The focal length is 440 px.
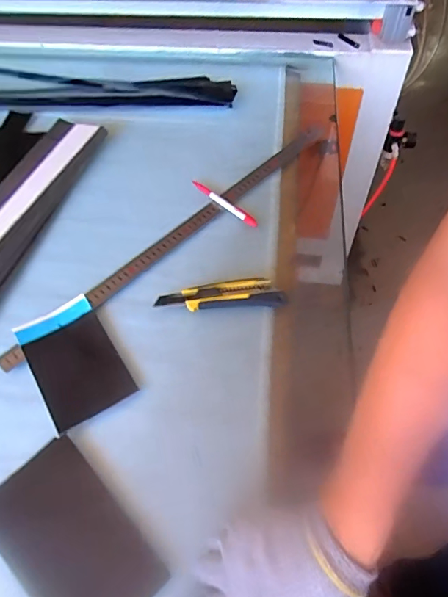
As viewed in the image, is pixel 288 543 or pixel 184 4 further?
pixel 184 4

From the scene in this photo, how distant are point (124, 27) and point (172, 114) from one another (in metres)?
0.381

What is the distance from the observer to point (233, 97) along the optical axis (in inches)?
33.61

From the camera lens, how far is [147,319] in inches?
22.43

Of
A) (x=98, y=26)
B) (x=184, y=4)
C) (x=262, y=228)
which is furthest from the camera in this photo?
(x=98, y=26)

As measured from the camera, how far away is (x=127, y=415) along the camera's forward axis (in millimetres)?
489

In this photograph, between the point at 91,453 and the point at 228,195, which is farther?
the point at 228,195

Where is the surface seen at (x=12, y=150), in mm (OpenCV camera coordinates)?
(-376, -262, 783)

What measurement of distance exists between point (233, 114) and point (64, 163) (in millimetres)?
329

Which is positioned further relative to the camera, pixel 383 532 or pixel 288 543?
pixel 288 543

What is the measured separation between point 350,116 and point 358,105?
30 mm

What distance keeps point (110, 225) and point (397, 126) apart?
0.855 meters

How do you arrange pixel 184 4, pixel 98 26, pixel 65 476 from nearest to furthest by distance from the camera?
pixel 65 476 < pixel 184 4 < pixel 98 26

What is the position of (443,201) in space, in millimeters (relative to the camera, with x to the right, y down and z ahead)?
(918, -405, 1841)

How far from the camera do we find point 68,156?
734 mm

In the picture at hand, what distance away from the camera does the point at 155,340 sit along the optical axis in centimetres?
54.8

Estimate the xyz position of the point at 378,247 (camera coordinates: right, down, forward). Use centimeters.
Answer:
(58.0, -19.3, 165.8)

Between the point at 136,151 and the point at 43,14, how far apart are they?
53.9 centimetres

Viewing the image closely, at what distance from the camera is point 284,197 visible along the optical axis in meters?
0.704

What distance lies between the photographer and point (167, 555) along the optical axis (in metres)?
0.410

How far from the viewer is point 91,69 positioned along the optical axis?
3.302ft

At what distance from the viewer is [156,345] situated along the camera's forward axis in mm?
543

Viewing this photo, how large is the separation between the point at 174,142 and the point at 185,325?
383 millimetres
